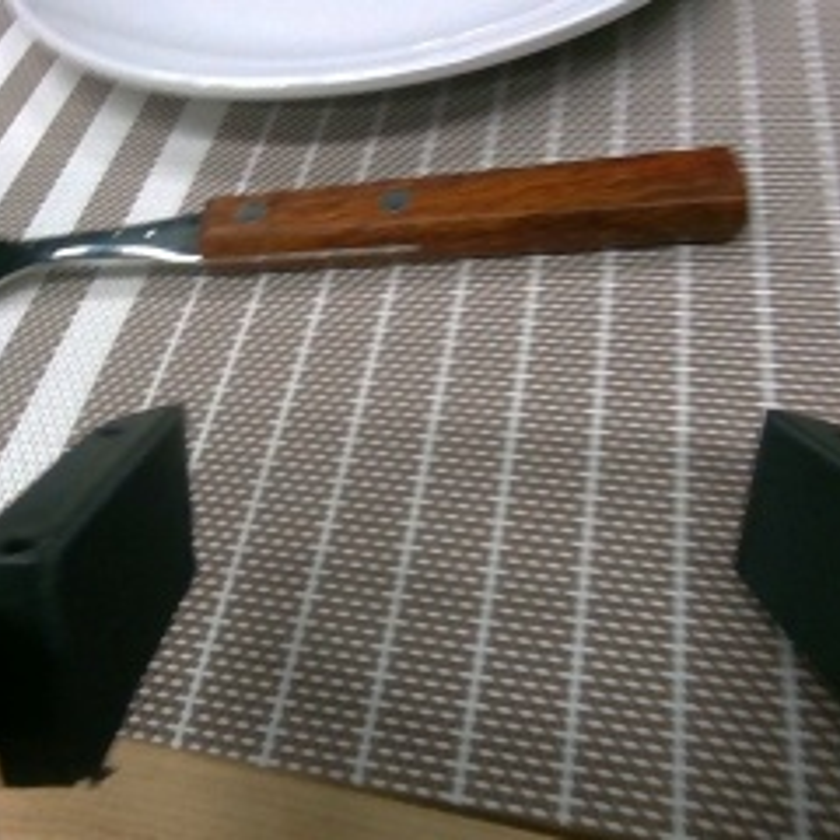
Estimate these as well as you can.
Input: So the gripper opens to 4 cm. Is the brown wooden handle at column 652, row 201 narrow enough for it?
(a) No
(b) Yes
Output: b
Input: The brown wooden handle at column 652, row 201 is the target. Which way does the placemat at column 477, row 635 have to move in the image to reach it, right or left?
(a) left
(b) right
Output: b
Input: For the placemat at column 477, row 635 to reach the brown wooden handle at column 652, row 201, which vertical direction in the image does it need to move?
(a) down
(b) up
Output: b
